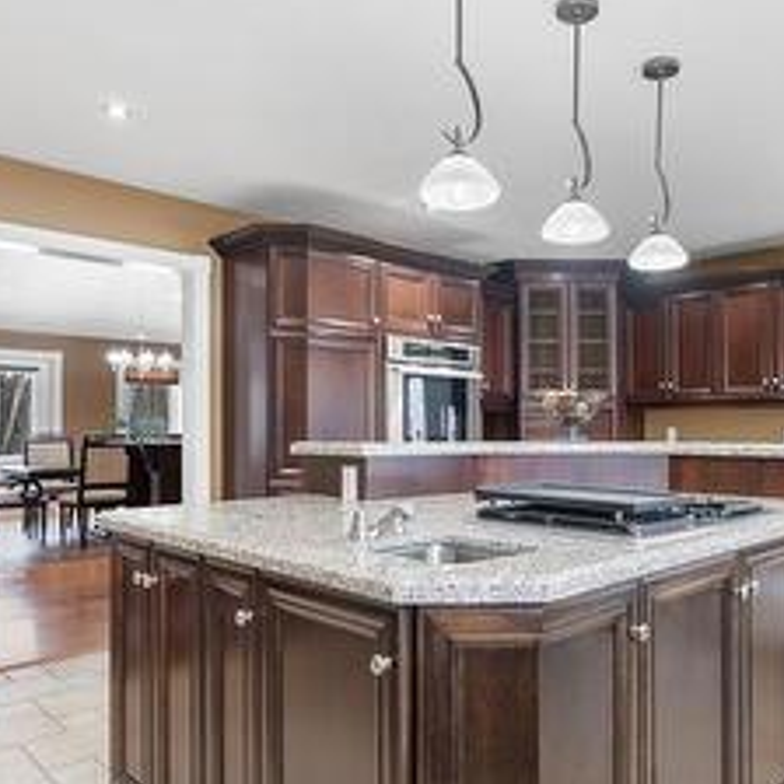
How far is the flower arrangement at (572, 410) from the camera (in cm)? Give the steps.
Edges: (535, 396), (609, 396)
True size ≈ 39.8 cm
Size in pixels = 609 - 535 = 74 px
Focal length ≈ 770 px
Distance from the camera = focal length * true size / size in pixels = 770 * 39.8 / 74 = 414.1 cm
